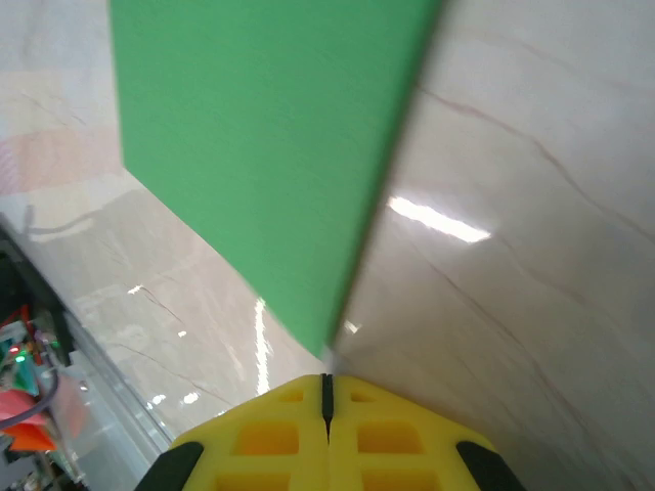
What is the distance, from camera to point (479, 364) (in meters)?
0.065

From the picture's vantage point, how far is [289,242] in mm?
89

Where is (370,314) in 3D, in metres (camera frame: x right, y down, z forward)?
(0.009, 0.013, 0.079)

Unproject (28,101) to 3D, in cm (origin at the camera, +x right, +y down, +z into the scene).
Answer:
(-14.0, -6.9, 18.9)

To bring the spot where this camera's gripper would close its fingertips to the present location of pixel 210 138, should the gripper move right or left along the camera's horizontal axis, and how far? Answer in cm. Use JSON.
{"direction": "left", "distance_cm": 2.9}

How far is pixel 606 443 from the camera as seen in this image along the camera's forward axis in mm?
55

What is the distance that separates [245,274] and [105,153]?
81mm

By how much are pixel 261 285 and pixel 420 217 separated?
0.051 meters

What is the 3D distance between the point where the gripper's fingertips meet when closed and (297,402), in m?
0.017

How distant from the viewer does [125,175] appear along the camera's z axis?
0.139 meters

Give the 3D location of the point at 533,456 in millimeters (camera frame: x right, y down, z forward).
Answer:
(34, 34, 64)

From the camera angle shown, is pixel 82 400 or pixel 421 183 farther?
pixel 82 400

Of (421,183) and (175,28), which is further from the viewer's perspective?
(175,28)

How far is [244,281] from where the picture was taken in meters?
0.108

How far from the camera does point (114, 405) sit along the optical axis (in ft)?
0.967

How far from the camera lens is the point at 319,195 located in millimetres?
78

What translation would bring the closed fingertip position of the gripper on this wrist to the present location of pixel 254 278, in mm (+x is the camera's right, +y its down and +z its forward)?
(-19, -27, 11)

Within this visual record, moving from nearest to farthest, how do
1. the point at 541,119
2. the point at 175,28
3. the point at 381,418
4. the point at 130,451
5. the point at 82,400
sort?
the point at 541,119, the point at 381,418, the point at 175,28, the point at 130,451, the point at 82,400

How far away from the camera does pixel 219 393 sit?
14.6cm

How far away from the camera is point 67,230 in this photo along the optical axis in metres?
0.220

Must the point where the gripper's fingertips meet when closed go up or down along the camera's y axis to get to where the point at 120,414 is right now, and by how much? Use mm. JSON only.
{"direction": "down", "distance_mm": 88}

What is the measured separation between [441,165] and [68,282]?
0.280 m

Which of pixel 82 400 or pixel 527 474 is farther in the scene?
pixel 82 400

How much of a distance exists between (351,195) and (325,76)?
0.068 ft

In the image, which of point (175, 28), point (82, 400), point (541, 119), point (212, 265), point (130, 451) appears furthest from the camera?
point (82, 400)

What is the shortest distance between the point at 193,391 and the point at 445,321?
13.0 cm

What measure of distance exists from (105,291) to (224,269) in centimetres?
12.8
